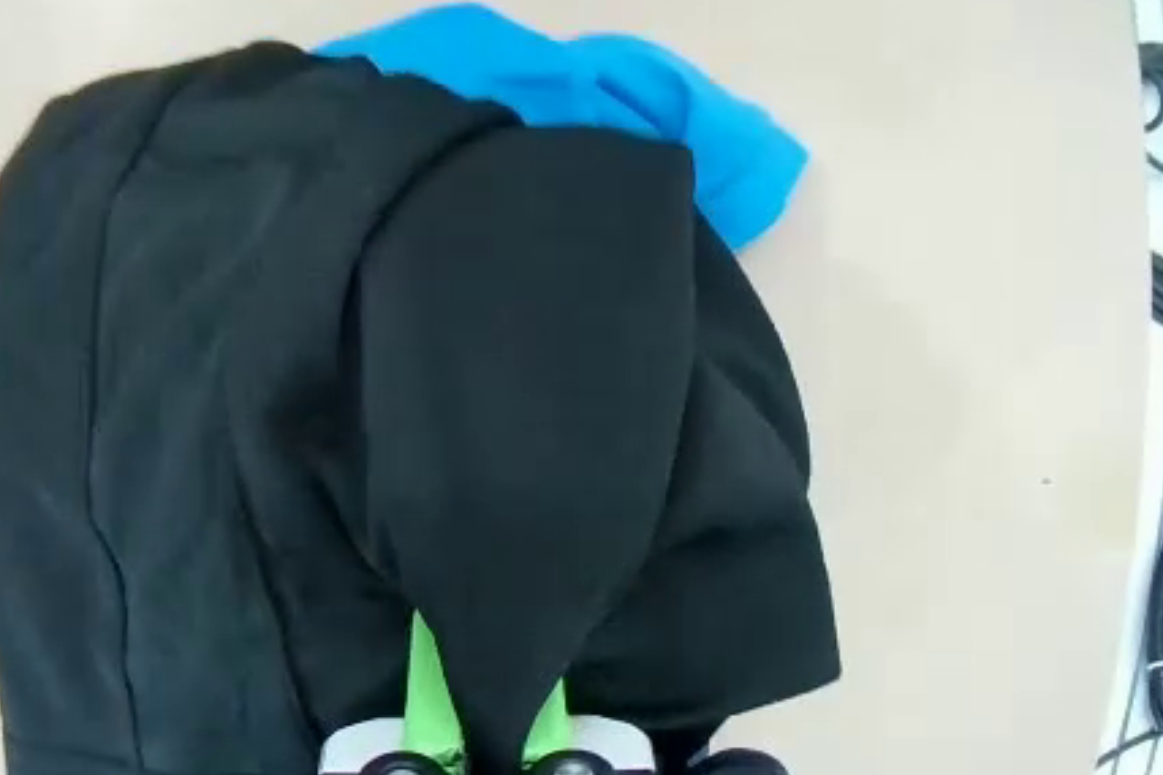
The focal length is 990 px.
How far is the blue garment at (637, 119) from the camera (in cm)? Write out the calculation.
Actual size ~ 14.8 cm
Edges: (414, 14), (790, 192)
Size in the image = sqrt((790 - 414)**2 + (192 - 14)**2) = 416 px
Depth = focal length * actual size / size in the image = 990 * 14.8 / 416 = 35.2 cm
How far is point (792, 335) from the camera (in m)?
0.35
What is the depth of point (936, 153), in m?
0.36
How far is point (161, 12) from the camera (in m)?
0.39
